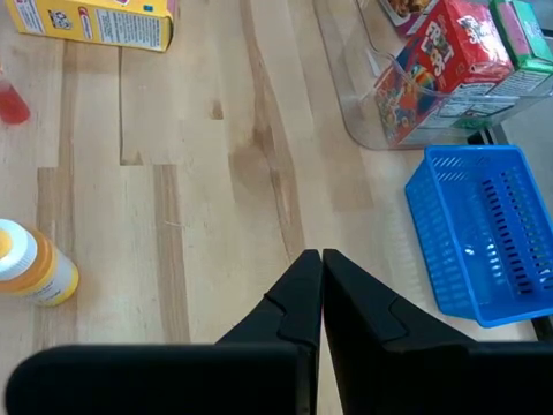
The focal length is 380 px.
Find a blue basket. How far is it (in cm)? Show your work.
Position in the image: (504, 283)
Endpoints: (423, 250), (547, 215)
Size in pixels = √((547 − 423)² + (250 − 215)²) = 129 px
Physical size ≈ 11.5 cm
Distance = focal length × physical size / size in pixels = 380 × 11.5 / 129 = 33.9 cm
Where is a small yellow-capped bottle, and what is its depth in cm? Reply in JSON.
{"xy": [14, 259], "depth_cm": 17.5}
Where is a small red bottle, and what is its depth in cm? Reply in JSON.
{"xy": [9, 104], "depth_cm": 27.1}
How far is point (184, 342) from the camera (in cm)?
26.8
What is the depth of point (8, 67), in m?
0.302
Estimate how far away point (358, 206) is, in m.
0.351
